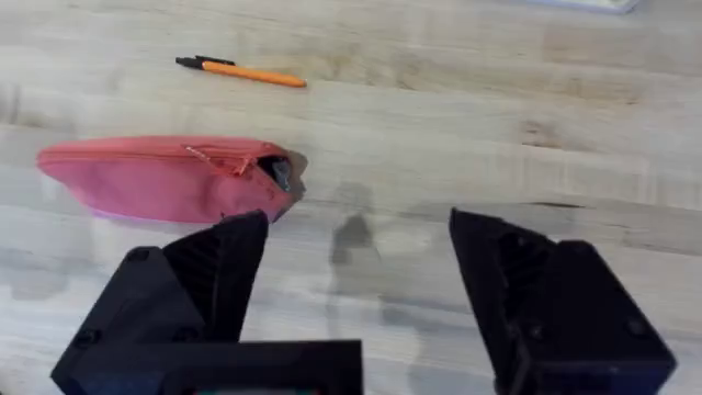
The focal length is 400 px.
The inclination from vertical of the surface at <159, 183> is 44°.
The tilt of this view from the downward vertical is 6°.
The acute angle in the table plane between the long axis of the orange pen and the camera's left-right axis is 12°.
